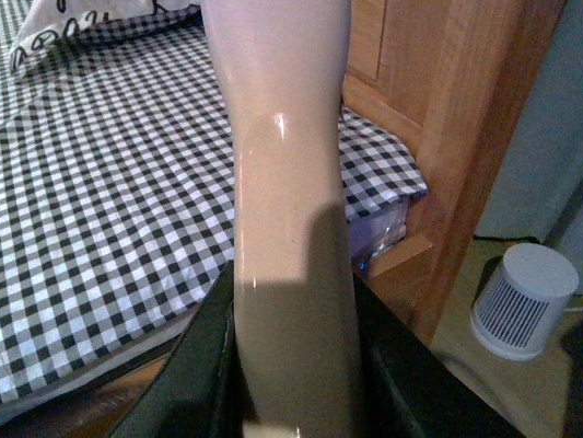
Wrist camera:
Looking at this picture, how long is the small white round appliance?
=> 22.9 centimeters
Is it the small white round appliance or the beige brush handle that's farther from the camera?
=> The small white round appliance
